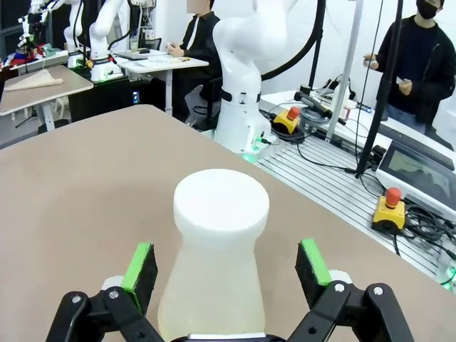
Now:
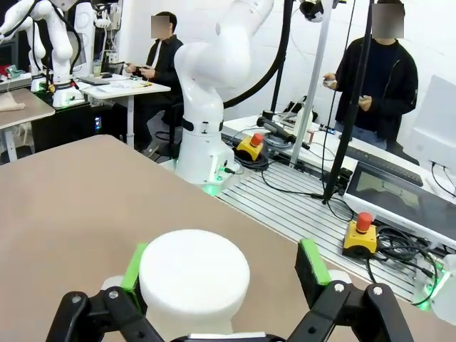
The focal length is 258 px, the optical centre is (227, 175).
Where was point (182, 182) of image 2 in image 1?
[220, 148]
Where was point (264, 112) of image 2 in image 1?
[302, 87]
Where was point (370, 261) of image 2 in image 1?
[398, 237]
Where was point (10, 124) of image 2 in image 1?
[47, 98]
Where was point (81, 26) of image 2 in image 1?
[116, 4]
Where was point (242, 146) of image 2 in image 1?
[279, 119]
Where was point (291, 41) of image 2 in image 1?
[329, 20]
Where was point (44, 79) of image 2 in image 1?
[81, 55]
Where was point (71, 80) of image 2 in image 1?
[109, 55]
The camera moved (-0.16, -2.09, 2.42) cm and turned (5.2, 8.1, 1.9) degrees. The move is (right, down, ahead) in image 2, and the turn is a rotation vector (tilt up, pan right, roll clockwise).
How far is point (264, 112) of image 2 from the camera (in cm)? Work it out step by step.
Match in image 1: (302, 87)
Lens distortion: too large to triangulate
Depth by eye ≈ 121.2 cm
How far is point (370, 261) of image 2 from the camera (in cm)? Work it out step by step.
Match in image 1: (398, 237)
Lens distortion: too large to triangulate
Depth by eye ≈ 54.8 cm
